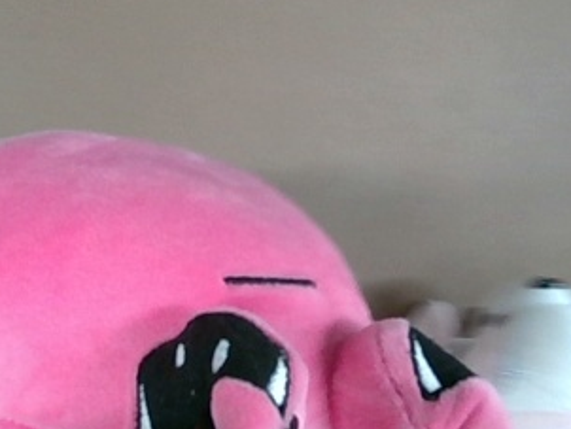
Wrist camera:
Input: Work out how far the toy at x=40, y=312 is from the camera's viewpoint. (Unit: mm) Digits only.
Output: 177
Input: How far away from the viewer does the point at x=159, y=25 sit in mm? Digits only.
Output: 498
Input: the point at x=131, y=203 or the point at x=362, y=110 nearer to camera
Output: point at x=131, y=203
